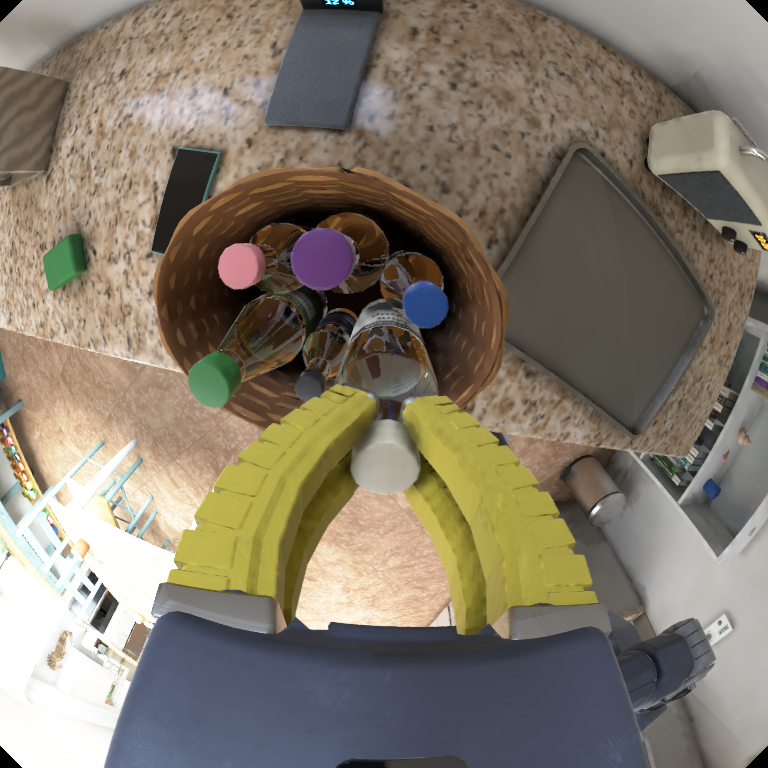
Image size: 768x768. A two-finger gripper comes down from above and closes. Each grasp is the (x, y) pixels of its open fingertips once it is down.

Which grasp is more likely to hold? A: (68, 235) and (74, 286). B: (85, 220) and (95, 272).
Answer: A

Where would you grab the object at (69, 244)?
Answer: [[76, 283], [80, 229]]

